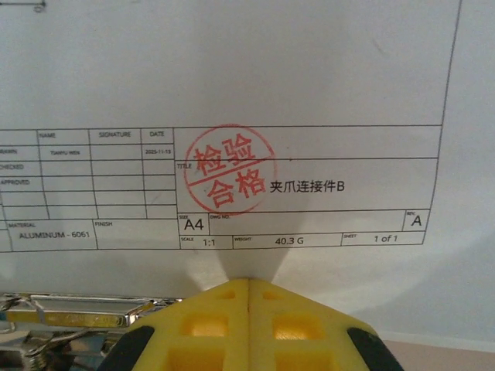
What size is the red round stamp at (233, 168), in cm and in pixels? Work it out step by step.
True size: about 2.4 cm
Opposite edges: (184, 168), (275, 168)
Apparent size = 275 - 184 = 91 px
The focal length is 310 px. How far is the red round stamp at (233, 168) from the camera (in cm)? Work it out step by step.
Distance = focal length * true size / apparent size = 310 * 2.4 / 91 = 8.2 cm
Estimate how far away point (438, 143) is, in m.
0.079
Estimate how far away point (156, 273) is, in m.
0.089
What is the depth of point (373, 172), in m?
0.081
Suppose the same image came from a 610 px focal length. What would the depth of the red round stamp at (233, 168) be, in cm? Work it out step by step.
Distance = focal length * true size / apparent size = 610 * 2.4 / 91 = 16.1 cm
